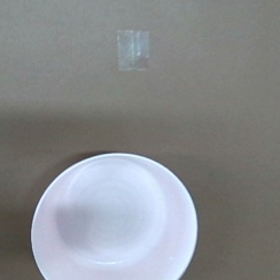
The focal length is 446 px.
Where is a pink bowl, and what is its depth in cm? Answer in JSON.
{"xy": [115, 233], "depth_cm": 36.6}
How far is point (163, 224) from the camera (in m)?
0.365
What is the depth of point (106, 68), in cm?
34.5
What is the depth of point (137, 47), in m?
0.345
